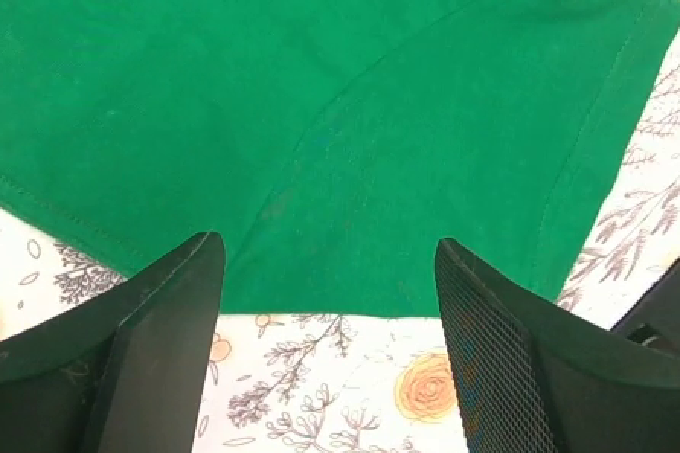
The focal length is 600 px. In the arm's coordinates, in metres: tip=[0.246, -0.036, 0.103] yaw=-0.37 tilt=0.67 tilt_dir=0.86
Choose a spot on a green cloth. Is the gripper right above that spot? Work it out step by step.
Green cloth: pixel (322, 34)
Spot straight below the gripper: (269, 166)
Offset right in the picture ≈ 0.020 m
Offset up in the picture ≈ 0.050 m
Picture right, in the arm's axes = (cos(yaw), sin(yaw)) = (cos(-0.37), sin(-0.37)) = (0.932, -0.362)
Picture up, in the arm's axes = (-sin(yaw), cos(yaw)) = (0.362, 0.932)
Move = offset right * picture right + offset up * picture up = 0.020 * (0.932, -0.362) + 0.050 * (0.362, 0.932) = (0.037, 0.039) m
Goal = tip + move = (0.246, -0.036) + (0.037, 0.039) = (0.283, 0.003) m
Length of the move = sqrt(0.037^2 + 0.039^2) = 0.054 m
Lined up (within 0.02 m)? 0.054 >= 0.02, so no
